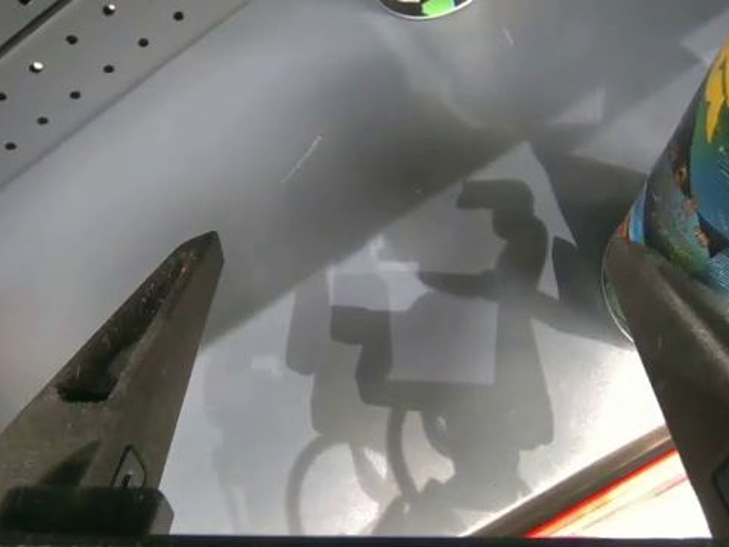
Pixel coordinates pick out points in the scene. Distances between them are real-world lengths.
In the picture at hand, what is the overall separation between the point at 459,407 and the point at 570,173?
0.11 metres

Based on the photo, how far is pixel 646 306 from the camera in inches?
4.16

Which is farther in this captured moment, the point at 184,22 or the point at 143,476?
the point at 184,22

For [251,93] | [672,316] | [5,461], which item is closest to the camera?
[5,461]

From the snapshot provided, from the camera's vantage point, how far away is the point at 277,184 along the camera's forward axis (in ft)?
0.81

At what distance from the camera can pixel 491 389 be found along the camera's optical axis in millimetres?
195

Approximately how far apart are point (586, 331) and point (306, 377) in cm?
11.6

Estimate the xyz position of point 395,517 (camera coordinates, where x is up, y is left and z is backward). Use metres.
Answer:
(-0.094, -0.012, -0.192)

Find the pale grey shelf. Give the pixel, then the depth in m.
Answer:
(343,181), 0.237 m

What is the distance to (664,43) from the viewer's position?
0.683 ft

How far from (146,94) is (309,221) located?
0.14m

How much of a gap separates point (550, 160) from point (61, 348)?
0.25m

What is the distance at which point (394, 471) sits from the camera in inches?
7.76

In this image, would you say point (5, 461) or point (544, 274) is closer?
point (5, 461)

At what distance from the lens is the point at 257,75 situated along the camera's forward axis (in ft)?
0.88

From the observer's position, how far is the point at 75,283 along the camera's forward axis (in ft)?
0.88

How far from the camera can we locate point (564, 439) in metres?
0.18

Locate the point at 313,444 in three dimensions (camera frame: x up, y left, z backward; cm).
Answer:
(-7.1, 2.1, -21.0)
